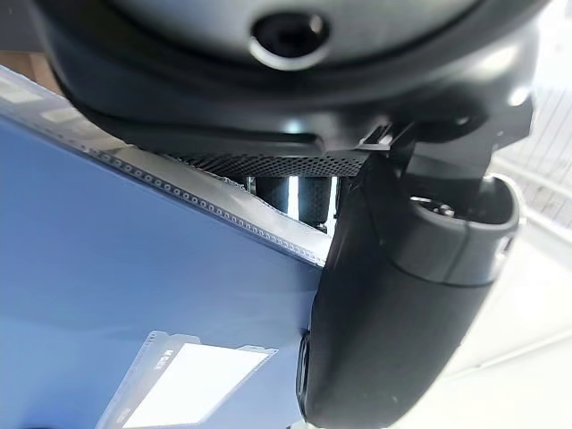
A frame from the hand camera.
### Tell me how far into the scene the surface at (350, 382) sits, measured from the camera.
0.070 m

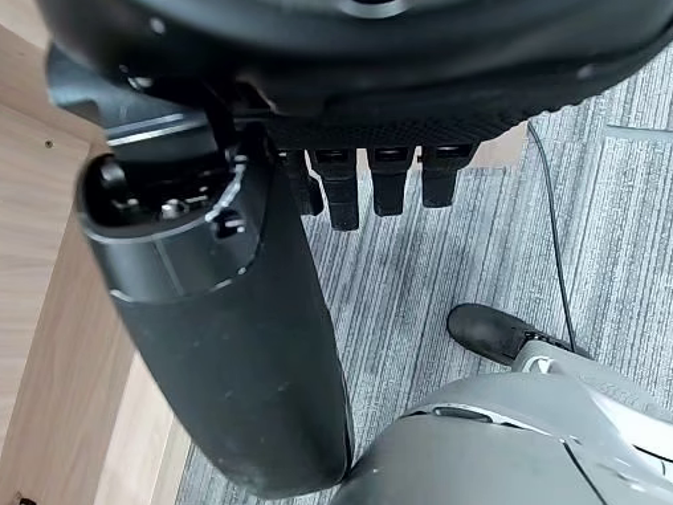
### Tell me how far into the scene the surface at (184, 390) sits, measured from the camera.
0.077 m

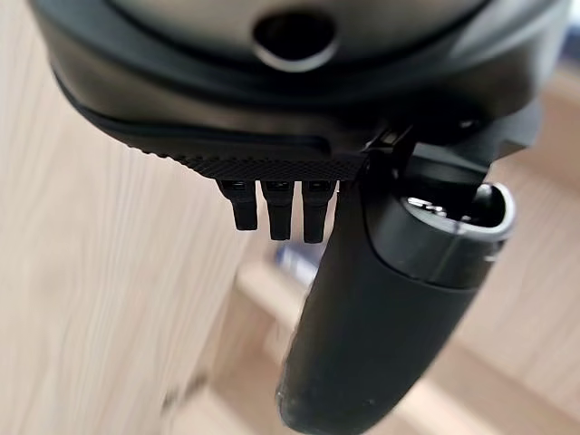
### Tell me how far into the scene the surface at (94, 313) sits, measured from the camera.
0.300 m

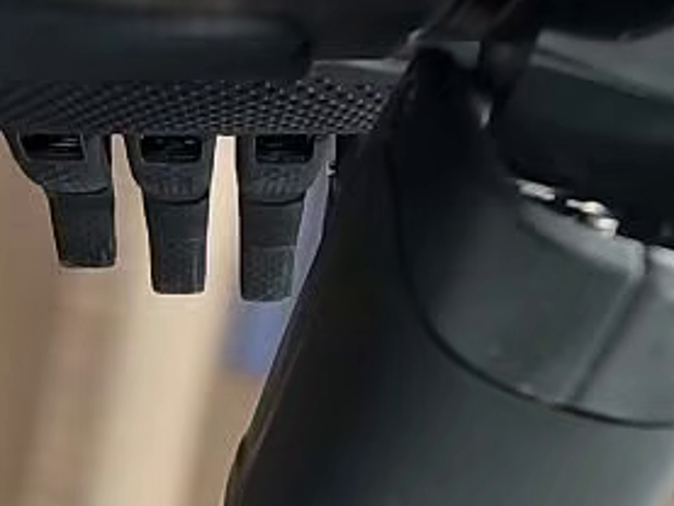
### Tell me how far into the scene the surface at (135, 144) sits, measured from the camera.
0.142 m

